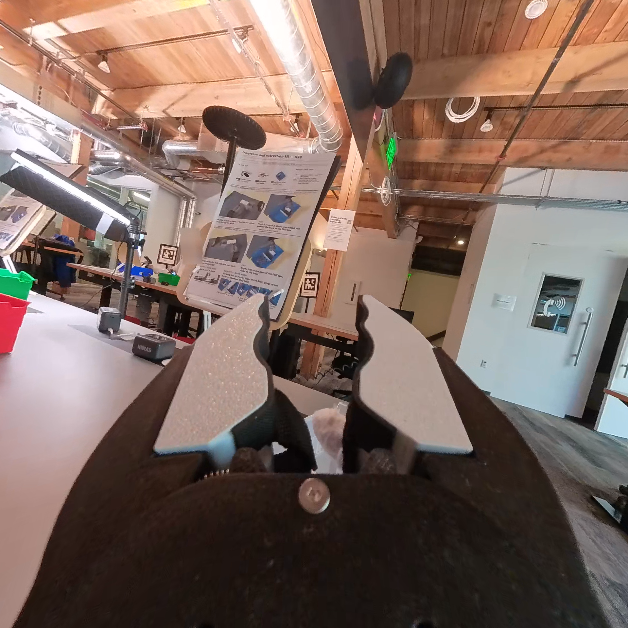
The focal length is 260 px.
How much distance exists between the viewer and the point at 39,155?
4.855 meters

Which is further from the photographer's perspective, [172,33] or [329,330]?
[172,33]

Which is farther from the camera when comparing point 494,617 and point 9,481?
point 9,481

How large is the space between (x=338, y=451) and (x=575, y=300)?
5.009 m

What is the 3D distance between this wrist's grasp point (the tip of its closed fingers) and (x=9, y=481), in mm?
356

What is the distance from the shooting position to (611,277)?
356.7cm

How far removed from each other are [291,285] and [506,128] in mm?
4250

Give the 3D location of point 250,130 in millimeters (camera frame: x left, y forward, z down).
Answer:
(406, 1679, -1171)

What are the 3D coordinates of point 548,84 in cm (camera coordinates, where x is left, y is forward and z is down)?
(-204.6, 229.7, -199.8)

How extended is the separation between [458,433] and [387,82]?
3159 mm

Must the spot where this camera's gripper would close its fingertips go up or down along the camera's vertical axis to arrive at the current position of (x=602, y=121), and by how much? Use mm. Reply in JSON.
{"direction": "up", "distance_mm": 2091}

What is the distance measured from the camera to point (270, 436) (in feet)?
0.252

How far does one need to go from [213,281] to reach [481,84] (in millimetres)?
3293

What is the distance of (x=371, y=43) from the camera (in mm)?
2180

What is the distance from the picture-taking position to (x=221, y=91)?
3456 mm

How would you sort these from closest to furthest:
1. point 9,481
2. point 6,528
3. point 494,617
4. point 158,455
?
point 494,617 → point 158,455 → point 6,528 → point 9,481

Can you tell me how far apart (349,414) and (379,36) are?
337.8 centimetres

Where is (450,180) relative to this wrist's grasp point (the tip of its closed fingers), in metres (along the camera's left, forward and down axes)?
(-2.457, 4.595, -2.390)

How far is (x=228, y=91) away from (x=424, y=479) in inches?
181.06

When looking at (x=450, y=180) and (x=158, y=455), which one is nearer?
(x=158, y=455)

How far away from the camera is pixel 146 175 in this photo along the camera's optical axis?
16.035ft

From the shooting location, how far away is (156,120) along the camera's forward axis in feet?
15.325

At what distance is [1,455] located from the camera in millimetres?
280

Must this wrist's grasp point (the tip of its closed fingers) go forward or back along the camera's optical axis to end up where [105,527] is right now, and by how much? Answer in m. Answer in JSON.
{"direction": "back", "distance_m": 0.096}

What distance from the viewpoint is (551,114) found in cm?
292.2

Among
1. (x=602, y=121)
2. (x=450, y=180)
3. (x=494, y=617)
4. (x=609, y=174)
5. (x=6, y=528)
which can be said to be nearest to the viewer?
(x=494, y=617)

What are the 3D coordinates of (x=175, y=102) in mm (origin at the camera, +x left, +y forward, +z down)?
(1963, 3725, -2989)
